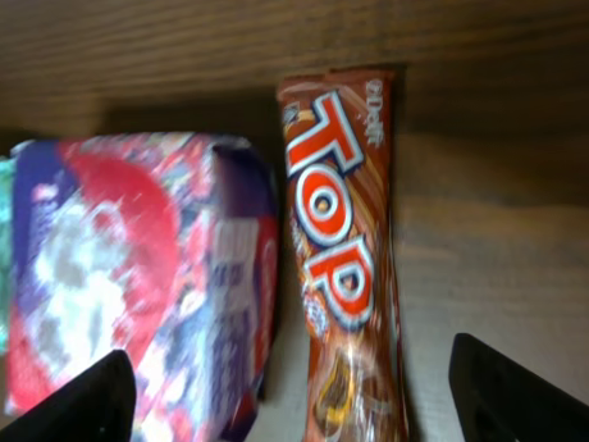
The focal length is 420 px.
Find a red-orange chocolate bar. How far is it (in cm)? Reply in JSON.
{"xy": [337, 121], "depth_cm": 16.2}
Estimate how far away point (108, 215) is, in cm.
15.7
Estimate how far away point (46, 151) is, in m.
0.185
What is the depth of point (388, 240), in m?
0.167
